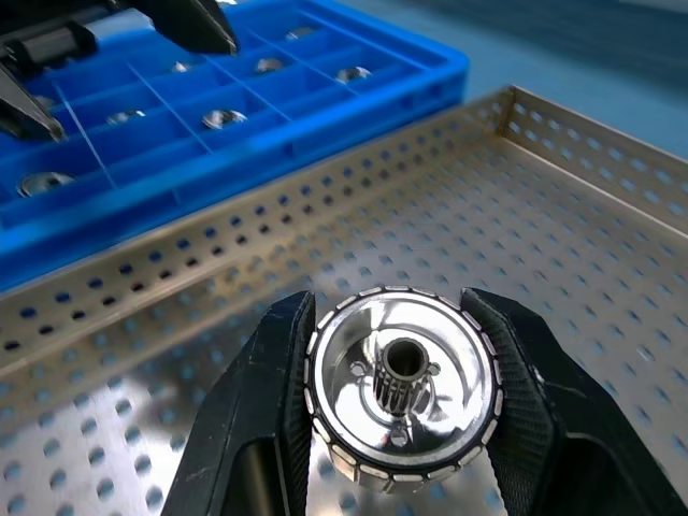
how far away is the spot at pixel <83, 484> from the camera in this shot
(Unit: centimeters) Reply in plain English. About 16.6 centimetres from the camera.
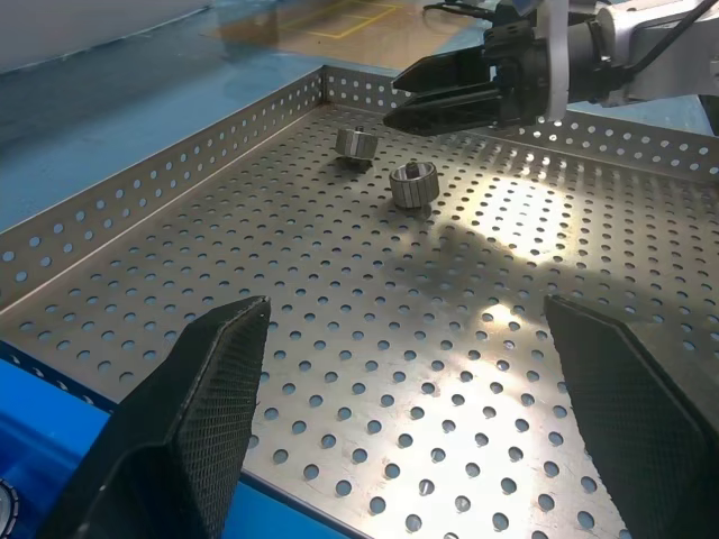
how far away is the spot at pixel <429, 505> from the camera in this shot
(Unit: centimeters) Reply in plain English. About 17.1 centimetres from the camera.
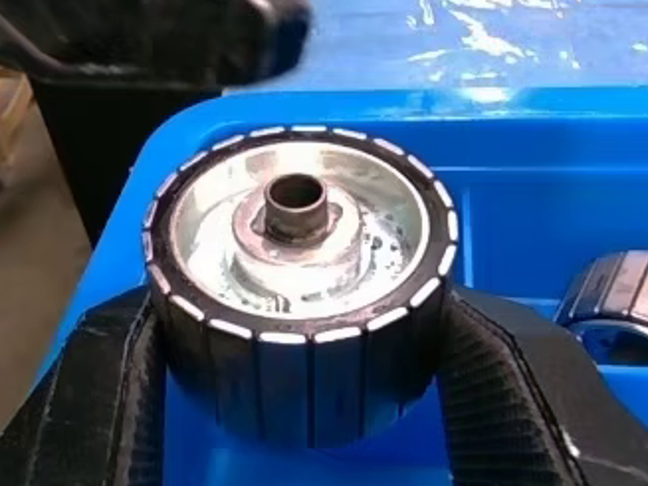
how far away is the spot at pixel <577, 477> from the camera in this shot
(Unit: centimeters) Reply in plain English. About 6.6 centimetres from the camera.
